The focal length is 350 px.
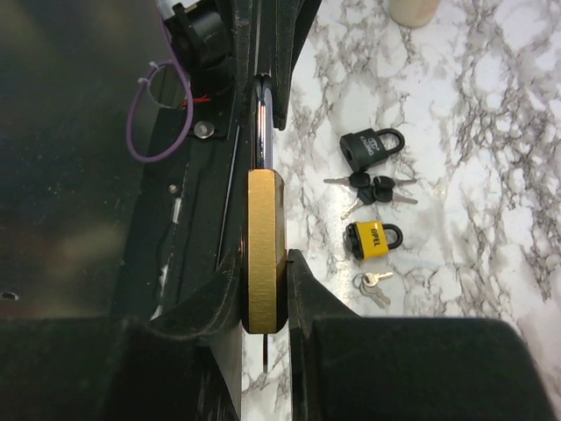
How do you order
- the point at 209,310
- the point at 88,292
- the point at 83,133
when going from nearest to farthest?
the point at 209,310, the point at 88,292, the point at 83,133

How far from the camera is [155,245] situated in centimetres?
45.5

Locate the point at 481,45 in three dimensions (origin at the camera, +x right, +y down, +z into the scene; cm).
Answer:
(33.1, -27.8, 56.6)

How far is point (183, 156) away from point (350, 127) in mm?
250

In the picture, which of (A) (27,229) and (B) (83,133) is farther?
(B) (83,133)

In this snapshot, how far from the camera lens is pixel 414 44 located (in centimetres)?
56.9

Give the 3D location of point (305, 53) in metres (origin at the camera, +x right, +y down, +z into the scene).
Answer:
(0.037, -0.262, 0.567)

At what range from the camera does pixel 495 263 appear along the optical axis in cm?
43.9

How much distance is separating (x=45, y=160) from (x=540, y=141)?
2.403ft

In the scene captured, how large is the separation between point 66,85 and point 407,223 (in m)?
0.572

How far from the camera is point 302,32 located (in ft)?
0.503

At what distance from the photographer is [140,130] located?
519 mm

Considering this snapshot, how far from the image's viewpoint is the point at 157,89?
0.547 meters

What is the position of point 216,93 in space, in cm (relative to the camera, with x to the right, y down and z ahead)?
(-10.1, -18.3, 52.7)

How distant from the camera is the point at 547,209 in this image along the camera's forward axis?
1.519 feet

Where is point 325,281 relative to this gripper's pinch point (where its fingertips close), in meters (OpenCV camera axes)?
(0.060, 0.067, 0.287)

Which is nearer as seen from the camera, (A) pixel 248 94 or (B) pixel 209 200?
(A) pixel 248 94

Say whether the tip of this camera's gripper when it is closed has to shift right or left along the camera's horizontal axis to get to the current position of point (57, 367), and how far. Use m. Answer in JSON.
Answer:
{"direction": "left", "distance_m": 0.016}

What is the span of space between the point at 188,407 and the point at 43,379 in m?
0.039

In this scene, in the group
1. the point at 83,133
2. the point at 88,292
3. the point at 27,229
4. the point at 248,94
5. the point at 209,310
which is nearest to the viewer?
the point at 209,310

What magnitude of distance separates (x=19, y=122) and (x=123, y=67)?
17.9 centimetres

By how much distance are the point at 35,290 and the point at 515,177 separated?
0.666m

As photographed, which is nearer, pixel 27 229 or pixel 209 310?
pixel 209 310

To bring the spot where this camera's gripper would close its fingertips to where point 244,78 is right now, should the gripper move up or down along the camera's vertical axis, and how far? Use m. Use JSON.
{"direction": "up", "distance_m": 0.069}

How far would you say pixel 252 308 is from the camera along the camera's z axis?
105mm

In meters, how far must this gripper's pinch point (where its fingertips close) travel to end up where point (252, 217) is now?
0.042

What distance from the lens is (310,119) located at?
52.1cm
